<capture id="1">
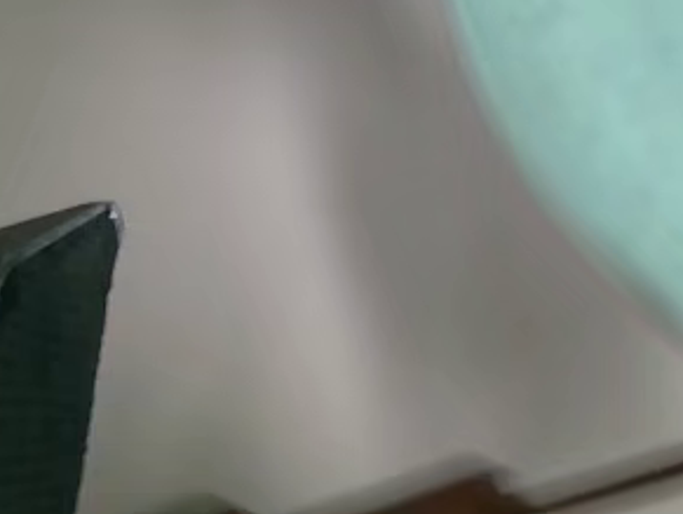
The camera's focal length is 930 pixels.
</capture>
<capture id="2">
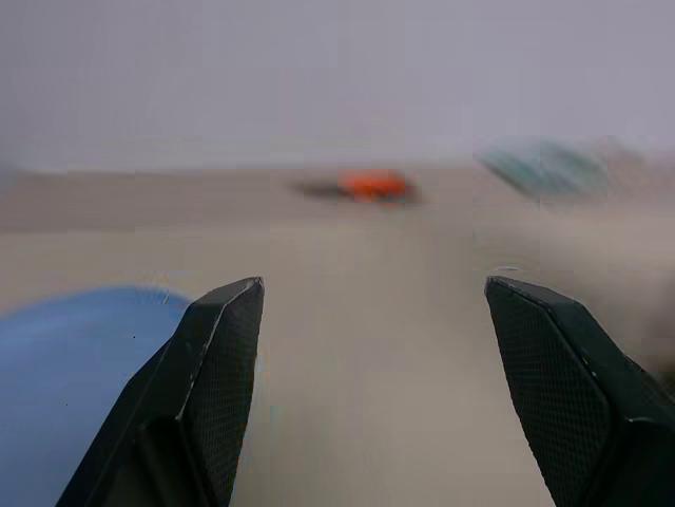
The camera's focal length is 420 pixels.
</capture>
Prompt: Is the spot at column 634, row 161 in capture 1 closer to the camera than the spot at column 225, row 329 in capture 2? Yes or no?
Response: No.

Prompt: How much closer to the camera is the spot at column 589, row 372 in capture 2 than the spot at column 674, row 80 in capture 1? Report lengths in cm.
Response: 12.4 cm.

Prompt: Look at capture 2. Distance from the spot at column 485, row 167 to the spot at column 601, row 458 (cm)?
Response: Roughly 67.2 cm.

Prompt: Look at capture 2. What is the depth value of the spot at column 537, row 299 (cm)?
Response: Roughly 7.9 cm.

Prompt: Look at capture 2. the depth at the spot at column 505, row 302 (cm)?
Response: Roughly 9.2 cm.

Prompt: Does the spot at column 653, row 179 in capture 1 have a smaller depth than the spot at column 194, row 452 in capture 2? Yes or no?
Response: No.

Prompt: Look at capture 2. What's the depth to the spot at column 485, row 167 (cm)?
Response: Roughly 67.7 cm.

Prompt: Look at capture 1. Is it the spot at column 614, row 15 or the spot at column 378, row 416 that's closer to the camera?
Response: The spot at column 614, row 15.

